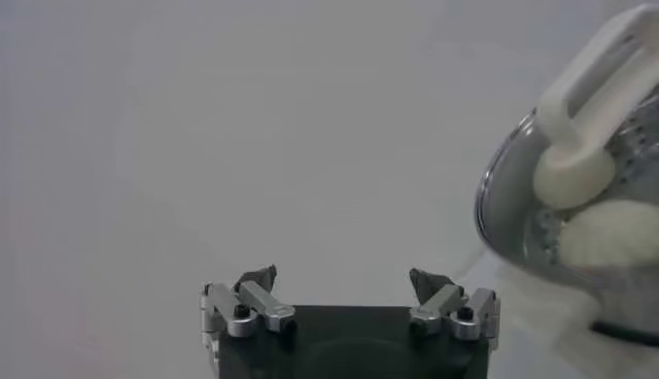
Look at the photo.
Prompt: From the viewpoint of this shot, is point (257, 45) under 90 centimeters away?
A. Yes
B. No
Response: A. Yes

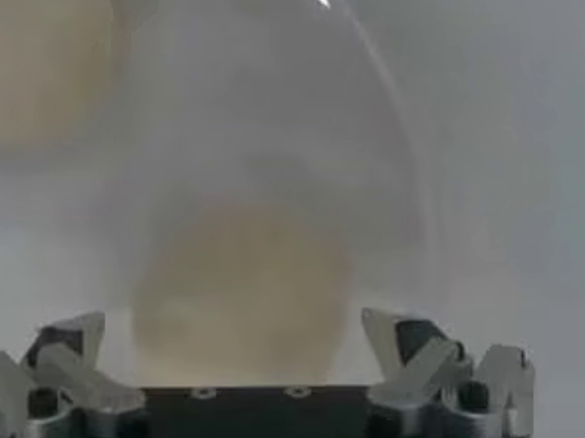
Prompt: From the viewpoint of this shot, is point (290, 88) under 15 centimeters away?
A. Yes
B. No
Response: B. No

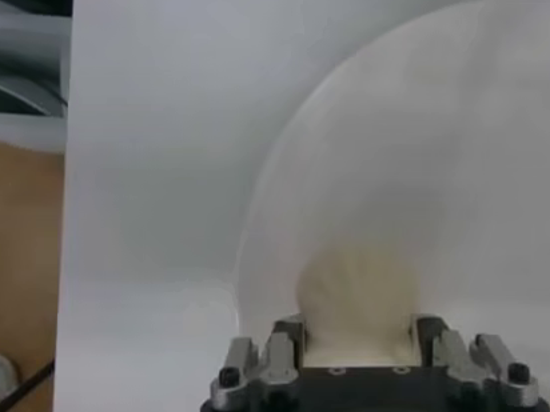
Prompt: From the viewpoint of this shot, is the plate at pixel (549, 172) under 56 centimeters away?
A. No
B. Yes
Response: B. Yes

